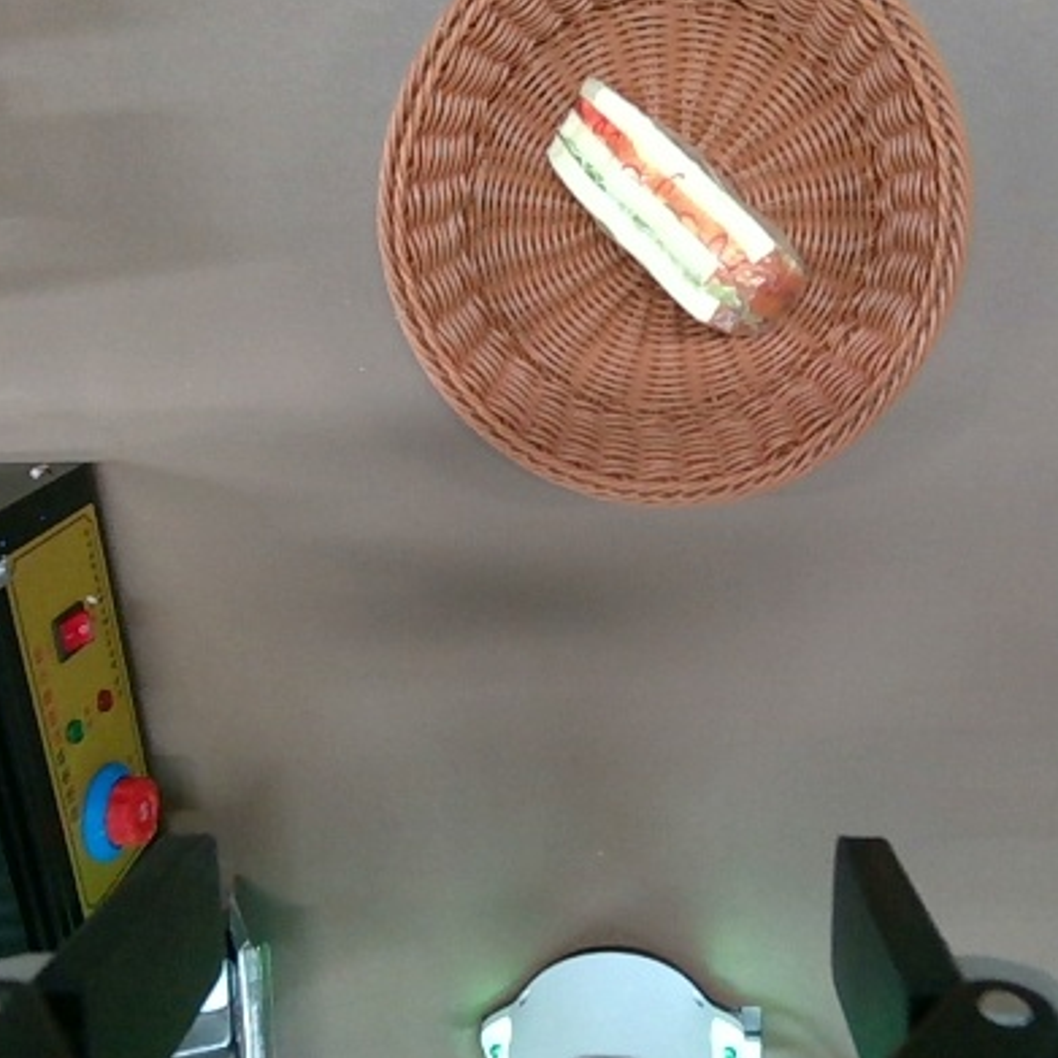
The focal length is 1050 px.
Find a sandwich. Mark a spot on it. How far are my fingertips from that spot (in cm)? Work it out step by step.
Where the fingertips would meet: pixel (535, 853), depth ≈ 16.3 cm
Sandwich: pixel (677, 204), depth ≈ 47.4 cm
Ahead = object depth − fingertip depth = 47.4 − 16.3 = 31.1 cm
Right of the fingertips ≈ 4.1 cm
Down from the fingertips ≈ -19.4 cm
Total distance = √(ahead² + right² + down²) = √(31.1² + 4.1² + (-19.4)²) = 36.9 cm
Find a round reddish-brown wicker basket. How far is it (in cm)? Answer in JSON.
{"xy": [512, 355], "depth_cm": 58.5}
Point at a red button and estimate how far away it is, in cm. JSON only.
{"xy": [77, 631], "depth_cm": 60.4}
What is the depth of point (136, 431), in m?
0.624
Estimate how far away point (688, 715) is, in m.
0.674
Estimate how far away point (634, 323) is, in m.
0.581
